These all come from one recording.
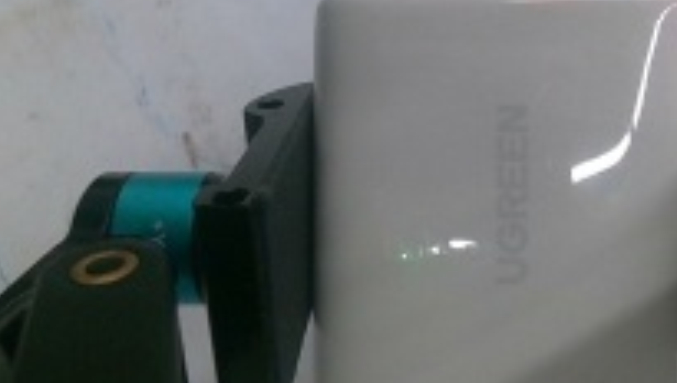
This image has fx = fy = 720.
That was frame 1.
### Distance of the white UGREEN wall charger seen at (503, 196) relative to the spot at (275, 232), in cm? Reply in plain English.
Straight-line distance, the spot at (275, 232) to the white UGREEN wall charger seen at (503, 196): 2.7 cm.

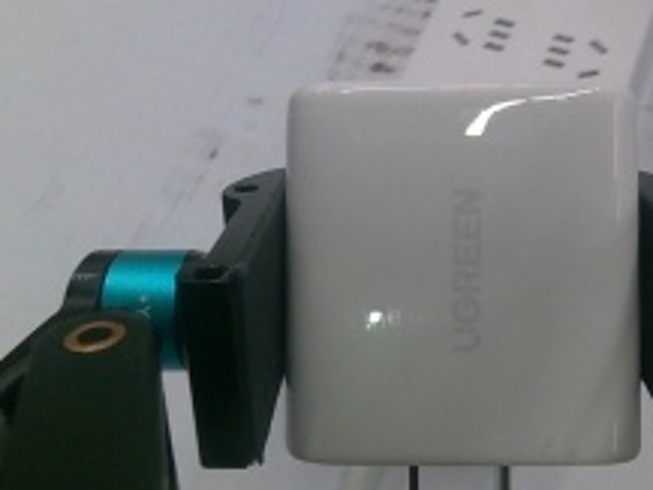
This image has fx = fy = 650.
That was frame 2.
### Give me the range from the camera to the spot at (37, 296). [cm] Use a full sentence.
The spot at (37, 296) lies at roughly 28.5 cm from the camera.

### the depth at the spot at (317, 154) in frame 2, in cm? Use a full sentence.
The distance from the camera to the spot at (317, 154) in frame 2 comes out to 9.0 cm.

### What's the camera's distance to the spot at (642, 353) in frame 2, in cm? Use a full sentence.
The distance between the lens and the spot at (642, 353) in frame 2 is 8.9 cm.

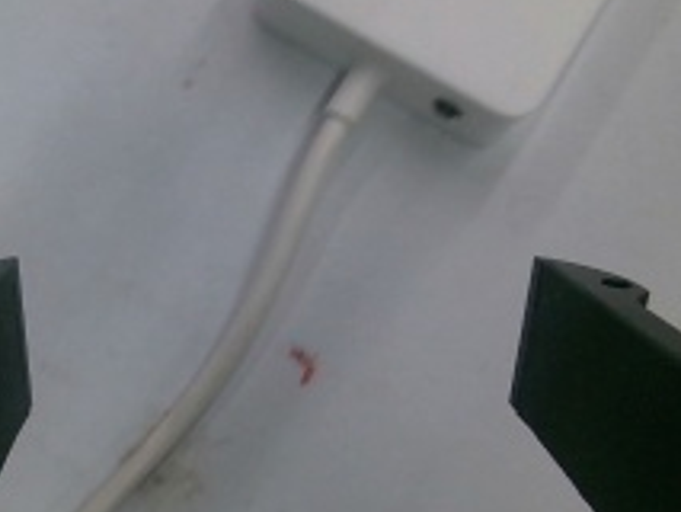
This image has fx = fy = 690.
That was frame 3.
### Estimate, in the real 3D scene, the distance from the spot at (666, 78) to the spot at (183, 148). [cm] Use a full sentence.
The direct distance between the spot at (666, 78) and the spot at (183, 148) works out to 14.5 cm.

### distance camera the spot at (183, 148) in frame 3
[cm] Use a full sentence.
From the lens, the spot at (183, 148) in frame 3 is about 21.0 cm away.

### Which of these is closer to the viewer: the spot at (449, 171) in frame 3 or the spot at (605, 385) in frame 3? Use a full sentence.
In the comparison between the spot at (449, 171) in frame 3 and the spot at (605, 385) in frame 3, the closer to the camera is the spot at (605, 385) in frame 3.

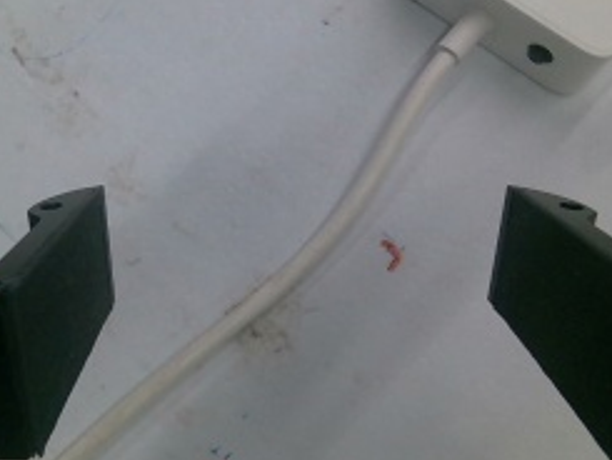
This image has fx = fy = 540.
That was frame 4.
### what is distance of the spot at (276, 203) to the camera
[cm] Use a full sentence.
The spot at (276, 203) is at a depth of 19.9 cm.

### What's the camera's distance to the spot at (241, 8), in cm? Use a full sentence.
The spot at (241, 8) has a depth from the camera of 21.4 cm.

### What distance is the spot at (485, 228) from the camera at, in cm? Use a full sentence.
Measured from the camera, the spot at (485, 228) is 19.5 cm away.

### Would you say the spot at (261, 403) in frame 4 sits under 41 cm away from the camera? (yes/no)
yes

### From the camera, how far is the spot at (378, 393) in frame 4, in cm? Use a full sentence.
Relative to the camera, the spot at (378, 393) in frame 4 sits at a depth of 18.6 cm.

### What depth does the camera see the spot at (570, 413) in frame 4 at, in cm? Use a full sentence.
The depth of the spot at (570, 413) in frame 4 is 18.3 cm.

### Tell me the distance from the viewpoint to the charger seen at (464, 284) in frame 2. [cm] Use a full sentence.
The camera is separated from the charger seen at (464, 284) in frame 2 by 8.6 cm.

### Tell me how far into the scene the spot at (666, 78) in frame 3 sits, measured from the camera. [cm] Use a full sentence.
The spot at (666, 78) in frame 3 is at a depth of 22.9 cm.

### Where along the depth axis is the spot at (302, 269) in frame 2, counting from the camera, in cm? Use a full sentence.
From where the picture was taken, the spot at (302, 269) in frame 2 is about 9.2 cm away.

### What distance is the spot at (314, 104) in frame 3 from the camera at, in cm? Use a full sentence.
The spot at (314, 104) in frame 3 sits 21.6 cm from the camera.

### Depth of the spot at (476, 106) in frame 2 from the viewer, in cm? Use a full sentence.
Relative to the camera, the spot at (476, 106) in frame 2 sits at a depth of 8.6 cm.

